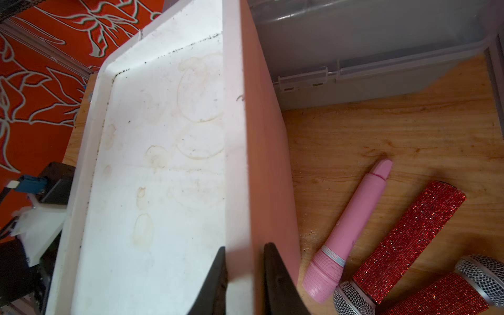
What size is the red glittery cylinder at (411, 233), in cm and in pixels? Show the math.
Physical size ≈ 18.2 cm
Opposite edges: (364, 291), (451, 185)
Size in pixels = sqrt((451 - 364)^2 + (291 - 185)^2) = 137 px
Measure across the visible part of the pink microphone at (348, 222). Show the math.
Physical size ≈ 22.7 cm
Opposite edges: (312, 297), (379, 161)
Size in pixels = sqrt((379 - 312)^2 + (297 - 161)^2) = 152 px
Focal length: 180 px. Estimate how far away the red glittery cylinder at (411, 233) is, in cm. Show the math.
Distance = focal length * physical size / size in pixels = 180 * 18.2 / 137 = 23.9 cm
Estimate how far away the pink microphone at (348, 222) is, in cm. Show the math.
Distance = focal length * physical size / size in pixels = 180 * 22.7 / 152 = 26.9 cm
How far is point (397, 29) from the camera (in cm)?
20.0
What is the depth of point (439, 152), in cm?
28.3
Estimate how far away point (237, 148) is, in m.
0.090
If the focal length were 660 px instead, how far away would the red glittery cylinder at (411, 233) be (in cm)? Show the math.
Distance = focal length * physical size / size in pixels = 660 * 18.2 / 137 = 87.7 cm
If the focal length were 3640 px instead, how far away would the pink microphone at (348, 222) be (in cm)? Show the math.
Distance = focal length * physical size / size in pixels = 3640 * 22.7 / 152 = 543.6 cm
